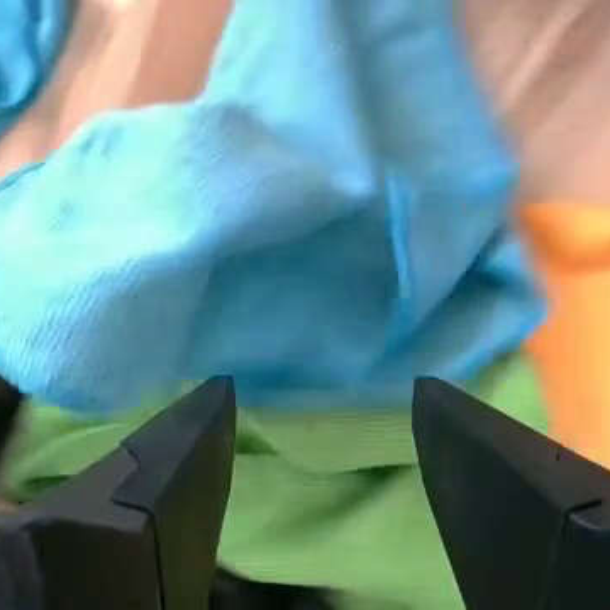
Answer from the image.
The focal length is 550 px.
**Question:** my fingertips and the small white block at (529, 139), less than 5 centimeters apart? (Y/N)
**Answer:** I don't see any small white block in this image.

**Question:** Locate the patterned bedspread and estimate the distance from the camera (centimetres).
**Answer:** The camera can't see the patterned bedspread from here.

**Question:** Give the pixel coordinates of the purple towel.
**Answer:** I can't spot any purple towel.

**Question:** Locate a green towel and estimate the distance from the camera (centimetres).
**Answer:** (317, 456), 19.5 centimeters

